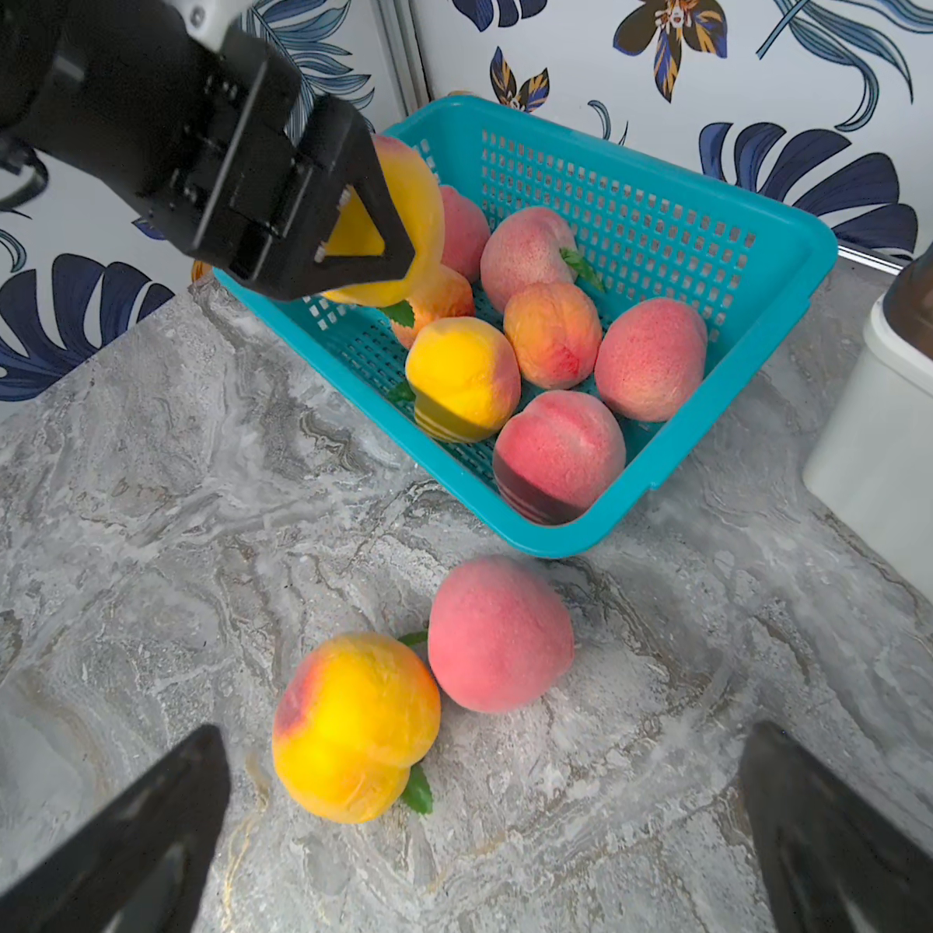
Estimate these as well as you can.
<question>Give me the side offset to the pink peach seen at (562, 452), measured from the fingertips. Give it in millimetres.</question>
<answer>38 to the right</answer>
<question>Give me the side offset to the teal basket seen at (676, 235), measured from the fingertips. Give it in millimetres.</question>
<answer>129 to the right</answer>
<question>Give me the side offset to the green leaf seen at (572, 257), measured from the fingertips. Give it in millimetres.</question>
<answer>61 to the right</answer>
<question>How much farther forward along the tool axis is the green leaf seen at (572, 257) than the fingertips in millimetres? Just the number.</question>
<answer>369</answer>
<question>What's the remaining forward stroke to the teal basket in millimetres? Just the number.</question>
<answer>335</answer>
<question>if the hand moves 300 mm straight ahead, does it still fall short of the pink peach seen at (562, 452)
True or false?</question>
<answer>false</answer>
<question>Gripper-frame vertical error to the green leaf seen at (572, 257) in millimetres?</question>
<answer>35 up</answer>
